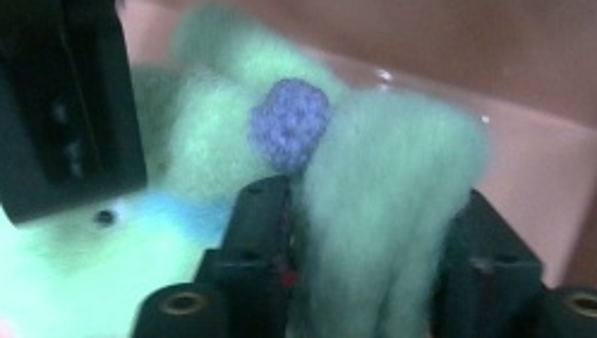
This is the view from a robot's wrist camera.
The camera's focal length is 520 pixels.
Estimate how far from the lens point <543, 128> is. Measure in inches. 5.8in
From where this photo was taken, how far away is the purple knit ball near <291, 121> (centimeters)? 8.8cm
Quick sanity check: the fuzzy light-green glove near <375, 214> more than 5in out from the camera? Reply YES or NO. NO
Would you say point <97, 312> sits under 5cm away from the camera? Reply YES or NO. NO
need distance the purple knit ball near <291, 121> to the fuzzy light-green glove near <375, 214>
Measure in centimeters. 2.1cm
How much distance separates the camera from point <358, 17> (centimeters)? 14.6cm
